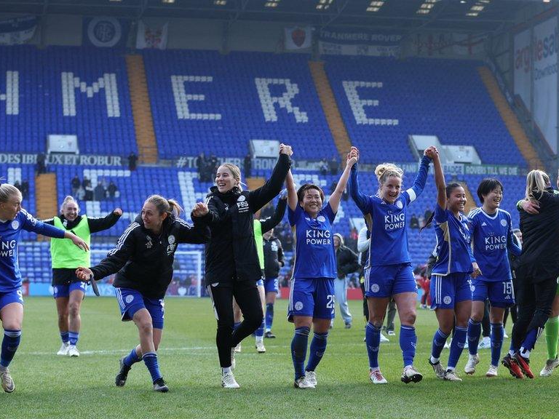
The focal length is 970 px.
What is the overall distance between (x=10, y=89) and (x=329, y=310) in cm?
4103

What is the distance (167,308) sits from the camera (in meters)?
27.0

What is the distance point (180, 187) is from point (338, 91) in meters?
12.5

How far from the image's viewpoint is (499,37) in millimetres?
52423

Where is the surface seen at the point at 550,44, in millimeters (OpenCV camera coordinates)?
(12862, -7858, 45769)

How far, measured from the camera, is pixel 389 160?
4599 centimetres

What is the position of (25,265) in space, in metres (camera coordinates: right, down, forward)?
(-9.28, 2.04, 35.85)

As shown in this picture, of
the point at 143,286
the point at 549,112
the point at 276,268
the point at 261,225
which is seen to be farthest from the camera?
the point at 549,112

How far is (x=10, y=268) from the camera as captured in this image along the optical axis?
8872 mm

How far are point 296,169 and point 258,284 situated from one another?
103 ft

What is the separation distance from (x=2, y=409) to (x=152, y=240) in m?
2.08

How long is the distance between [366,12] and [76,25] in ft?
49.0

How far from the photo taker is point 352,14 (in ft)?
161

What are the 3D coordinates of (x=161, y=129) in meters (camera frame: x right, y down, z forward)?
(-5.59, -3.79, 46.43)

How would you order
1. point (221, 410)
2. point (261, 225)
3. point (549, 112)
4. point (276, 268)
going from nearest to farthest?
point (221, 410) → point (261, 225) → point (276, 268) → point (549, 112)

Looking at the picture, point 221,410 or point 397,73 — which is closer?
point 221,410

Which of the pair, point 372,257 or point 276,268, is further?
point 276,268

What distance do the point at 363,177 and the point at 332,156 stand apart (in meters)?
1.73

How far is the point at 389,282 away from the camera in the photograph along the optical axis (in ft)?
30.6

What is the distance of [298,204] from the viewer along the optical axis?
9327mm

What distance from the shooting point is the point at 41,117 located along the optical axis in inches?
1799

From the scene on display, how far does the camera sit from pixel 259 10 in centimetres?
4830

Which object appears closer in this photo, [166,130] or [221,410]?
[221,410]
